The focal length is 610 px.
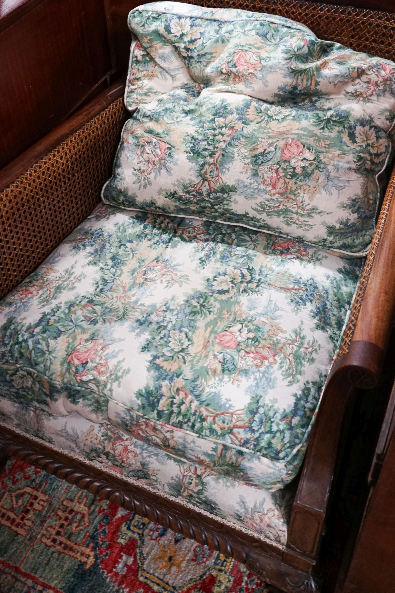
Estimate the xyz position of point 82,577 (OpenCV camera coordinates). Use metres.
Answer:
(-0.24, 0.59, 1.34)

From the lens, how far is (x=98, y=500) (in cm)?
146

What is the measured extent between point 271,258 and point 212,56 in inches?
18.6

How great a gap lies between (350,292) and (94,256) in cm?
55

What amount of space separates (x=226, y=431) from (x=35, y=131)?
87 cm

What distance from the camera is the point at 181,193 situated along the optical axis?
135 centimetres

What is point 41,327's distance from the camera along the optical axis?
3.91 ft

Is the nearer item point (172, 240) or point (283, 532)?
point (283, 532)

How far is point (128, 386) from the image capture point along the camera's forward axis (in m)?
1.11

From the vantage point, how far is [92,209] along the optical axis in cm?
154

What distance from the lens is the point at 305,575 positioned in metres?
1.15

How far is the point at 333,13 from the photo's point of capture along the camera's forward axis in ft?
4.36

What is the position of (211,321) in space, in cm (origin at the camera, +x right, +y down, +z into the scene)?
(3, 5, 120)

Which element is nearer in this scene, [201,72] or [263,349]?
[263,349]

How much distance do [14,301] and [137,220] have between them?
1.14 ft

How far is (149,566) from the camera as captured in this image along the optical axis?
1.35m

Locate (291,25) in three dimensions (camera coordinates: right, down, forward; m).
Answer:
(0.20, -0.58, 1.29)

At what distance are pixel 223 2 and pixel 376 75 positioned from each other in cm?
43

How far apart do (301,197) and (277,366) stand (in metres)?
0.37

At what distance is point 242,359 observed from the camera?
3.65 ft

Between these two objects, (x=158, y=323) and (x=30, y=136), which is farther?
(x=30, y=136)
